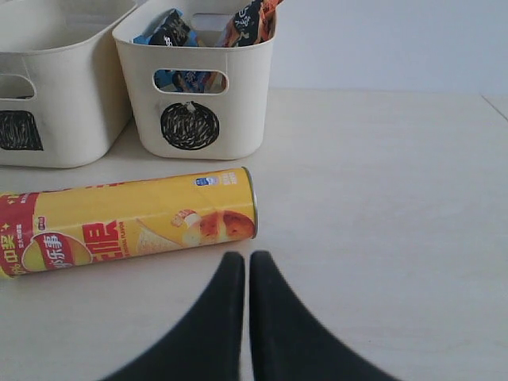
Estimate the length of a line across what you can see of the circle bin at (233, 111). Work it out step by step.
Real size ~ 15.7 cm
Edge pixels: (125, 79), (268, 79)
Size in the image = 268 - 125 = 143 px
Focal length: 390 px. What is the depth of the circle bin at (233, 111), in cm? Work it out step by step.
Depth = focal length * real size / size in the image = 390 * 15.7 / 143 = 42.8 cm
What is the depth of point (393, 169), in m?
0.473
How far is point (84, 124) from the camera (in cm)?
44.0
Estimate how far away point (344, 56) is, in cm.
62.8
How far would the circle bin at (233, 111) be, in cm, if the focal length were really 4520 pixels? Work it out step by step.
Depth = focal length * real size / size in the image = 4520 * 15.7 / 143 = 496.3 cm
